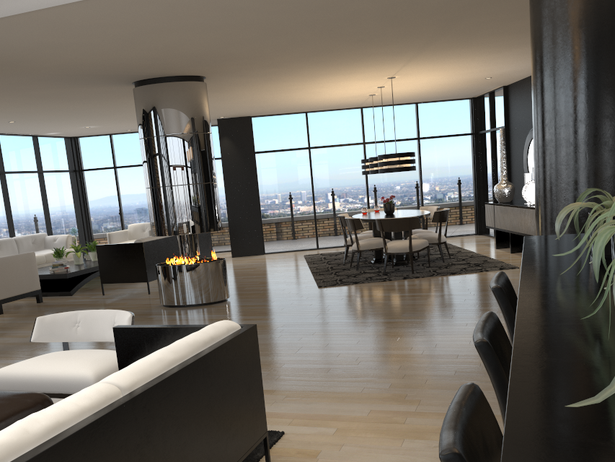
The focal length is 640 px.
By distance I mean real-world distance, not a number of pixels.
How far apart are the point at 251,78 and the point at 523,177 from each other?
17.0 feet

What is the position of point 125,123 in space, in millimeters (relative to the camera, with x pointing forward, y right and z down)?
(12134, -3405, -1984)

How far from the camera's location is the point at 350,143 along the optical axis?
42.4ft

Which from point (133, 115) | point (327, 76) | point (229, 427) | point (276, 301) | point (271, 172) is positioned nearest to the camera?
point (229, 427)

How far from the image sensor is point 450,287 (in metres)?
7.60

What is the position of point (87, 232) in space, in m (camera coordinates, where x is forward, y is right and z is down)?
(13.88, -4.77, 0.03)

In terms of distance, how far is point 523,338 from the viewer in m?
1.28

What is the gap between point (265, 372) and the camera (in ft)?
15.7

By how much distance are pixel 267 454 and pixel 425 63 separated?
6.32 meters

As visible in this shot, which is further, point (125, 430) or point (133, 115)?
point (133, 115)

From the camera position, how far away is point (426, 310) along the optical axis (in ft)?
21.3

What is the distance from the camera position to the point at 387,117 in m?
12.9

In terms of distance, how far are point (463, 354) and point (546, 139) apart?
1.78 meters

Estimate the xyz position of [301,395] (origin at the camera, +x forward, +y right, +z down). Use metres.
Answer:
(4.21, -0.04, 1.10)

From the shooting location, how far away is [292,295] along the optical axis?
26.3 feet

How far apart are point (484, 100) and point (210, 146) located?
6.74 metres

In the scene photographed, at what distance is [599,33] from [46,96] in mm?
6740

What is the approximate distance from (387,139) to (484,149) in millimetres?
1915

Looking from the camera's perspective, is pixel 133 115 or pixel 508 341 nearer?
pixel 508 341

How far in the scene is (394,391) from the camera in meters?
4.12

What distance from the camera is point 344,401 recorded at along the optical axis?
401 centimetres

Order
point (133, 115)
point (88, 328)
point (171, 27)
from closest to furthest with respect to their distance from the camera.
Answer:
point (88, 328)
point (171, 27)
point (133, 115)

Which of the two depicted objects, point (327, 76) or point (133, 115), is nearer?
point (327, 76)
